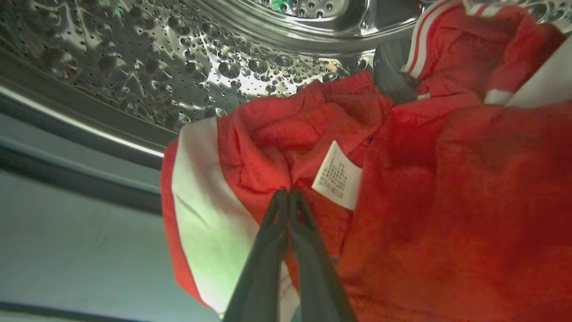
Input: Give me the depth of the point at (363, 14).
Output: I'd estimate 0.304 m.
